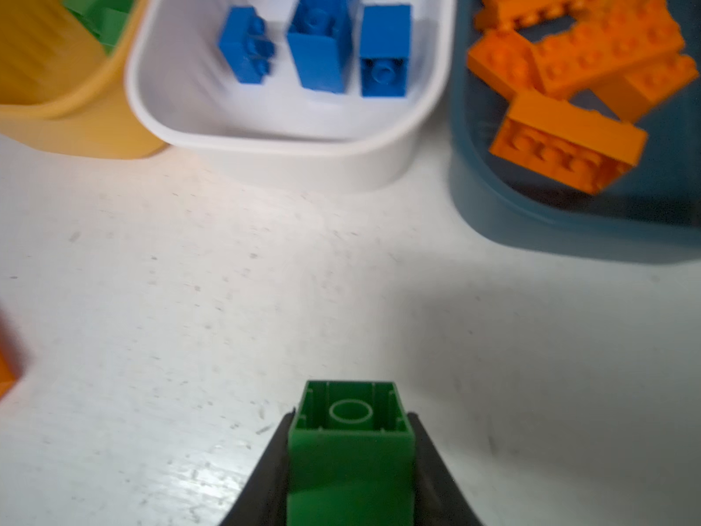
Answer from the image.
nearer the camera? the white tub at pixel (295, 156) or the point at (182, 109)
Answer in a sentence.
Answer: In the depth comparison of the white tub at pixel (295, 156) and the point at (182, 109), the closer one is the white tub at pixel (295, 156).
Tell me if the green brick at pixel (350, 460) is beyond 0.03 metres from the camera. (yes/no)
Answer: yes
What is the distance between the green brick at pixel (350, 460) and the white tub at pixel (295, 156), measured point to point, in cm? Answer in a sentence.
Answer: The Euclidean distance from the green brick at pixel (350, 460) to the white tub at pixel (295, 156) measures 11 centimetres.
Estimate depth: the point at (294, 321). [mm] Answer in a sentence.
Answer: From where the picture was taken, the point at (294, 321) is about 178 millimetres away.
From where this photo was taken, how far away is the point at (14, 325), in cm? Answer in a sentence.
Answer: From the viewpoint of this photo, the point at (14, 325) is 20 centimetres away.
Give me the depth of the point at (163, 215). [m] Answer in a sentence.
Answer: In this image, the depth of the point at (163, 215) is roughly 0.21 metres.
